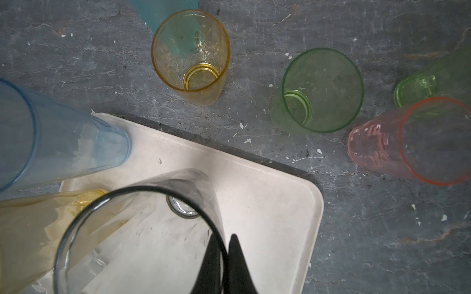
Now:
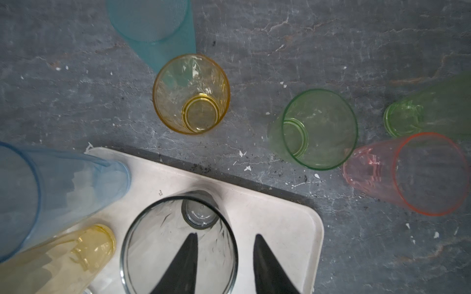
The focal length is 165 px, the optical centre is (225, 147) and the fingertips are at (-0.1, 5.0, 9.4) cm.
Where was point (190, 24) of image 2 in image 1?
out of view
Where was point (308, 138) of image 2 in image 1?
[312, 110]
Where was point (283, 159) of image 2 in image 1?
[285, 131]
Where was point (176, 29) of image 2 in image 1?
out of view
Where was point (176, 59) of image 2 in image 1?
[177, 14]
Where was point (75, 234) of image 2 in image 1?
[77, 192]
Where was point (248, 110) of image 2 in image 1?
[250, 81]
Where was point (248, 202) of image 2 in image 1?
[247, 174]
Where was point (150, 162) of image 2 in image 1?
[150, 130]
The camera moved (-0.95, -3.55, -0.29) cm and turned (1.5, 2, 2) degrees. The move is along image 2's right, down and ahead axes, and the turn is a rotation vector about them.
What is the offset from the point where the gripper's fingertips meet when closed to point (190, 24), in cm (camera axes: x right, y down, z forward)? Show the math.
In image 1: out of view, so can't triangulate
Estimated depth ≈ 17.6 cm
Right of the camera ≈ -3.7 cm
Down from the camera ≈ -12.3 cm
Offset = (right, down, depth) - fingertips = (-3.7, -12.3, 17.6) - (-0.1, 5.0, 9.4) = (-3.6, -17.3, 8.2) cm
Would the fingertips close on that exact spot? no
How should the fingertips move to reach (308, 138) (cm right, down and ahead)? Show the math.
In image 1: (312, 110)
Lens distortion: small, but non-square pixels can throw off triangulation
Estimated depth ≈ 26.1 cm
Right of the camera = (x - centre x) × depth / focal length = (308 - 225) × 26.1 / 165 = 13.1 cm
Down from the camera = (y - centre y) × depth / focal length = (138 - 147) × 26.1 / 165 = -1.4 cm
Offset = (right, down, depth) - fingertips = (13.1, -1.4, 26.1) - (-0.1, 5.0, 9.4) = (13.2, -6.4, 16.7) cm
Would the fingertips close on that exact spot? no
